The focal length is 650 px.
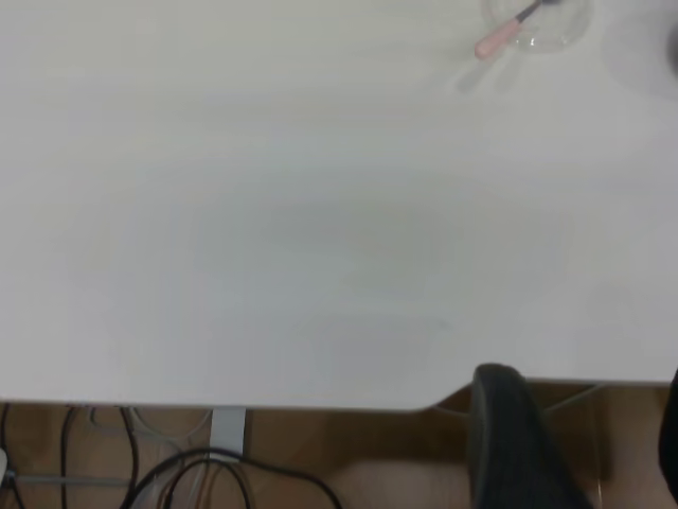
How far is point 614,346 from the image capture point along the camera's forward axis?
459 millimetres

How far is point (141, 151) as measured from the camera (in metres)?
0.51

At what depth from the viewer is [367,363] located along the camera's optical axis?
458 mm

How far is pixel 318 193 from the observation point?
19.61 inches

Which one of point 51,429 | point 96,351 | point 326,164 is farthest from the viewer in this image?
point 51,429

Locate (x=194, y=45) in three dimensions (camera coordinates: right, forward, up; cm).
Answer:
(-12.6, 54.2, 18.0)

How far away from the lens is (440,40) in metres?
0.54

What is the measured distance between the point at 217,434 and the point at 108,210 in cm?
87.8

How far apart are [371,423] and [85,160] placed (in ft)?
2.99

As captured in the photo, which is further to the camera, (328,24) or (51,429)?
(51,429)

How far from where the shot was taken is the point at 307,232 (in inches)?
19.21

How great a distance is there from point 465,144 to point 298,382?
0.23 m

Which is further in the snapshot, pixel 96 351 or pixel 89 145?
pixel 89 145

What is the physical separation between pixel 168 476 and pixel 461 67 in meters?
1.03

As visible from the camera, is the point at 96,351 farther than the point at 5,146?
No

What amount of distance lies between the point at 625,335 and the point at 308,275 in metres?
0.23

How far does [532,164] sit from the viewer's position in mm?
504

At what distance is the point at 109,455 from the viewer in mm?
1286

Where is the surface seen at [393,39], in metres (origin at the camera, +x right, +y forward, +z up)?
(0.039, 0.543, 0.185)

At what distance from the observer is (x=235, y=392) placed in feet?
1.48

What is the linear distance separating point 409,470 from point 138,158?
36.84 inches

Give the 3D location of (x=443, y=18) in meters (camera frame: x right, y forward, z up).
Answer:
(0.082, 0.549, 0.205)

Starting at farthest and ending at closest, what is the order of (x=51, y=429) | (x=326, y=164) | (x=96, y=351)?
(x=51, y=429)
(x=326, y=164)
(x=96, y=351)
